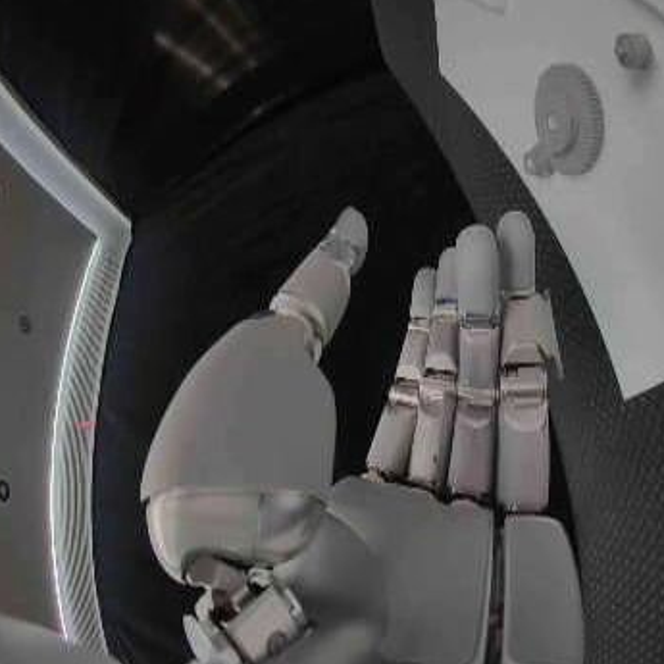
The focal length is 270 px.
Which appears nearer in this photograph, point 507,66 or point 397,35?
point 507,66

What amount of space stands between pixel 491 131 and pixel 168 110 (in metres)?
1.605

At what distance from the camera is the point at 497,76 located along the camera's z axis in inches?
6.40

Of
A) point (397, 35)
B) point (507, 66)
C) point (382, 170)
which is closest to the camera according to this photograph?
point (507, 66)

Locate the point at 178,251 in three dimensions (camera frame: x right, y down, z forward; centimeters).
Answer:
(-84.7, -34.9, 129.1)

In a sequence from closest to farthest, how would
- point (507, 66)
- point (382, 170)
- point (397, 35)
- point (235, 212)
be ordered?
point (507, 66), point (397, 35), point (382, 170), point (235, 212)

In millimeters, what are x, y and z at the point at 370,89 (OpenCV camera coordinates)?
(169, -943, 1064)

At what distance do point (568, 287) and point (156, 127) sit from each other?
1819 mm

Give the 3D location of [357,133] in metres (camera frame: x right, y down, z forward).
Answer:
(0.097, -0.681, 1.007)

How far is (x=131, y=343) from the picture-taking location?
4.173 feet

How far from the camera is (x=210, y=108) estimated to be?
1.150 metres

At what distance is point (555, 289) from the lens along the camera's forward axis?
18.7 centimetres

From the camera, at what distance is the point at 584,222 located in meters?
0.123

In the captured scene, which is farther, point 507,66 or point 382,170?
point 382,170

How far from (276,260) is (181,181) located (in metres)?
1.113

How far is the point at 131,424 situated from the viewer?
1.115 metres

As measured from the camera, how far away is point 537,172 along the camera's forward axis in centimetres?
14.4

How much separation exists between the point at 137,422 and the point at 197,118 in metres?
1.315

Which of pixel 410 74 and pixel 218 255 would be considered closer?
pixel 410 74

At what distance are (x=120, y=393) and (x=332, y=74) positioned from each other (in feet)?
5.726

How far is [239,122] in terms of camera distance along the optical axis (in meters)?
1.247

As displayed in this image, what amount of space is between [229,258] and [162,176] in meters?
0.943

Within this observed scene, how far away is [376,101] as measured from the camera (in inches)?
40.40
